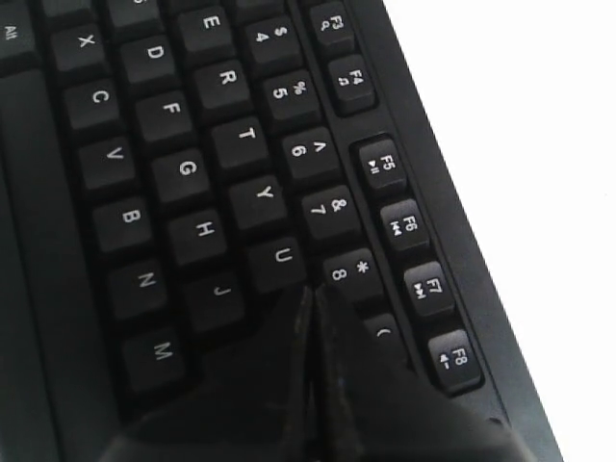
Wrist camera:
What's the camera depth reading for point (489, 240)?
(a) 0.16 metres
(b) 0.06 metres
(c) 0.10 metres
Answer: a
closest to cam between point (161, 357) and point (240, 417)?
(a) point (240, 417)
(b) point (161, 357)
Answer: a
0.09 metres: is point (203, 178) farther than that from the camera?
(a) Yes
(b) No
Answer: a
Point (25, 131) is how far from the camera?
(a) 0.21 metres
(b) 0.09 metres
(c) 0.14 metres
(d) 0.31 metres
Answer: c
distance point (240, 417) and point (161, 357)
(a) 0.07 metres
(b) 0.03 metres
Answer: a
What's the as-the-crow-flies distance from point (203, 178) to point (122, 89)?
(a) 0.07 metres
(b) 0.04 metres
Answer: b
